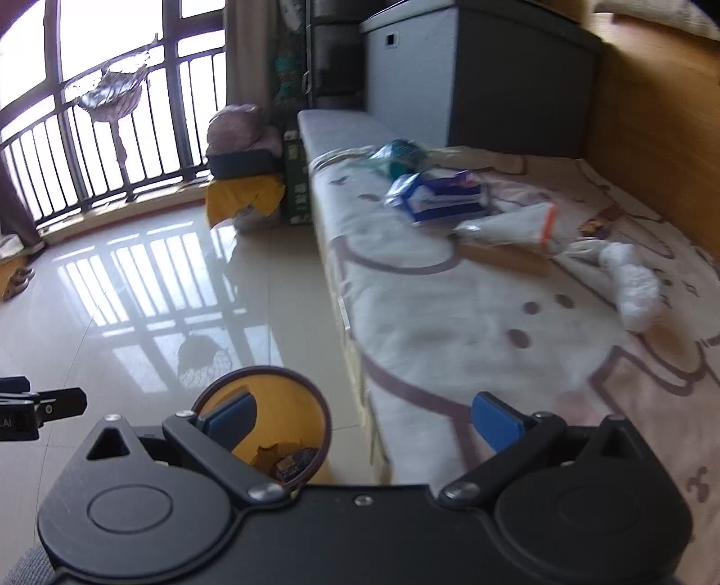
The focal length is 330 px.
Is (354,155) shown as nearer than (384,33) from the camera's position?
Yes

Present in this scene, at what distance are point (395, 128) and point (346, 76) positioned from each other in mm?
479

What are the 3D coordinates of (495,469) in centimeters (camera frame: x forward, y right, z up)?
(6.3, 2.7, -3.3)

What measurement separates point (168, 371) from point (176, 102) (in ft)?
5.06

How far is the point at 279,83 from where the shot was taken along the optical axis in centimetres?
134.2

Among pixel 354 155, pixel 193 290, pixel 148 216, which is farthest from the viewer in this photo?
pixel 148 216

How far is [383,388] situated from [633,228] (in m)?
0.51

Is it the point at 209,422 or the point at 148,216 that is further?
the point at 148,216

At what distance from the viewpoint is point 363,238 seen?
1.093ft

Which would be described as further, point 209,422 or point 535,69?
point 535,69

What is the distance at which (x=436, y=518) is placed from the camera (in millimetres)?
50

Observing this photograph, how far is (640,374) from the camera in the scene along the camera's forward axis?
0.681ft

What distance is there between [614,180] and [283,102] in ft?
4.75

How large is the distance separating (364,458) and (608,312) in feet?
1.89

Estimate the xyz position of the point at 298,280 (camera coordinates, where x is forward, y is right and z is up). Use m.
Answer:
(1.187, -0.249, 0.119)

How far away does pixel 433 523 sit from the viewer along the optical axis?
4.8cm

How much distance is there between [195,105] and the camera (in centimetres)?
143.5

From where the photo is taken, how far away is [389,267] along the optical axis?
0.30 metres

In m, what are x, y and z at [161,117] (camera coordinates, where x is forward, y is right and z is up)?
(1.413, -1.187, 1.131)

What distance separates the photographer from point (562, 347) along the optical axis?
23.0cm

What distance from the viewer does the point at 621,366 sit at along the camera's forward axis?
21.5 centimetres

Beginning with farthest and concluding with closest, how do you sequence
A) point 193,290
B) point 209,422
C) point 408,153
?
point 193,290 → point 408,153 → point 209,422

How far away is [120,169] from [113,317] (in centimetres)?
115.4
